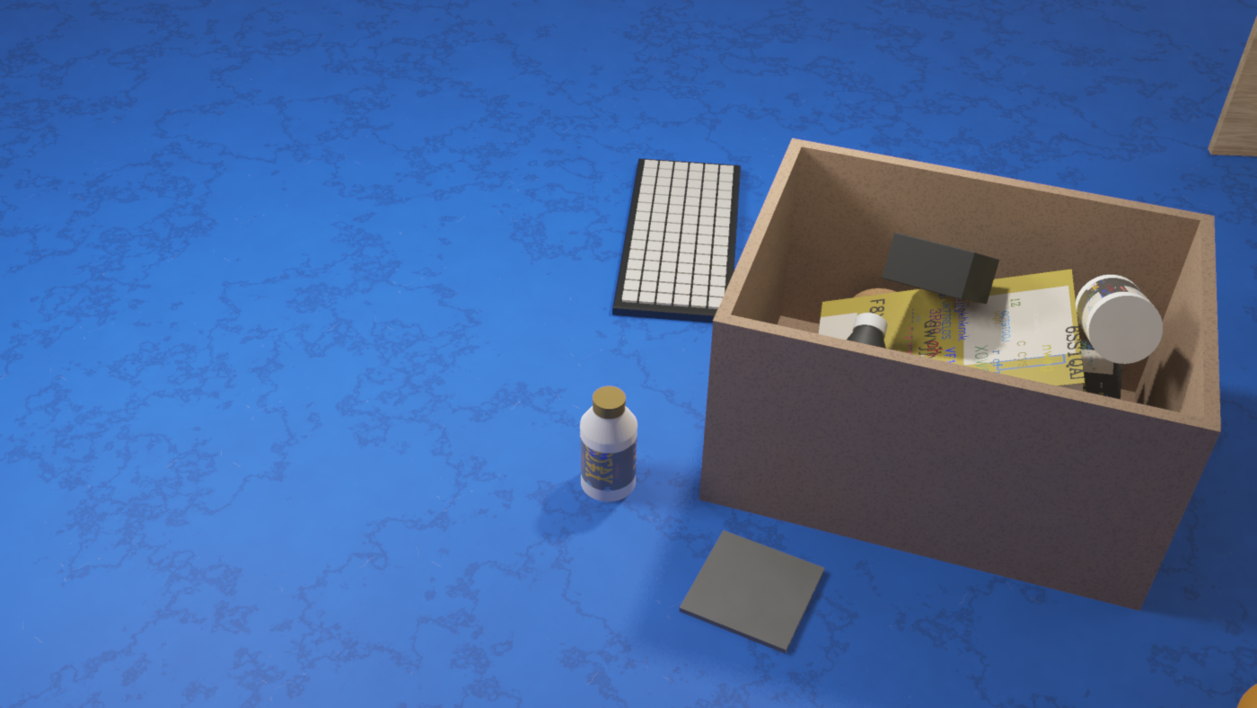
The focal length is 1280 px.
Can you tell if the tile at (752, 591) is closer to the camera than the keyboard at (679, 241)?
1: No
2: Yes
2: Yes
Depth estimate for the box at (940, 269), please.
1: 1142 millimetres
2: 2348 millimetres
1: 1142 millimetres
what is distance of the bottle at (608, 446) to the camera
1: 1157 millimetres
2: 808 millimetres
3: 2375 millimetres
4: 1658 millimetres
1: 1157 millimetres
What's the camera's distance to the spot at (213, 689)?
1: 639 millimetres
2: 1045 millimetres
2: 1045 millimetres
Does the gap between the lens and the spot at (871, 429) exceed 2200 millimetres?
1: Yes
2: No
2: No
Give me the range from the camera to the spot at (152, 209).
1: 6649 millimetres
2: 1547 millimetres
3: 13787 millimetres
4: 3207 millimetres
2: 1547 millimetres
